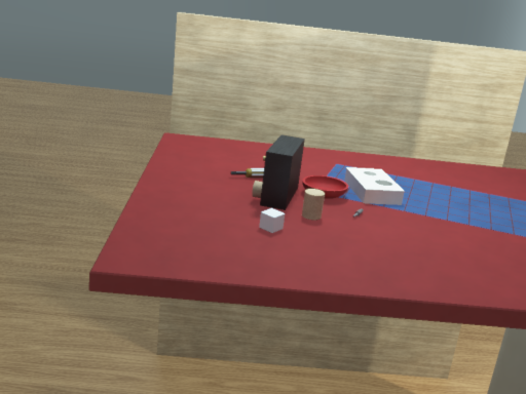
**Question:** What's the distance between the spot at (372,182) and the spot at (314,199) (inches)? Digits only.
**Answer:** 7.9

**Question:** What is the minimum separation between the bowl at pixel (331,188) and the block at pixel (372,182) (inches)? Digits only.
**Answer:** 0.9

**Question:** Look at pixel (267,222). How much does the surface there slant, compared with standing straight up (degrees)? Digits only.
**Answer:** 0

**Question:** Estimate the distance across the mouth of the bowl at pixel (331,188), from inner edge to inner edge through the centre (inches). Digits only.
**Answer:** 3.1

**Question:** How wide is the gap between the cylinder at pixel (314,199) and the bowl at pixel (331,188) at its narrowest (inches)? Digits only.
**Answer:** 2.4

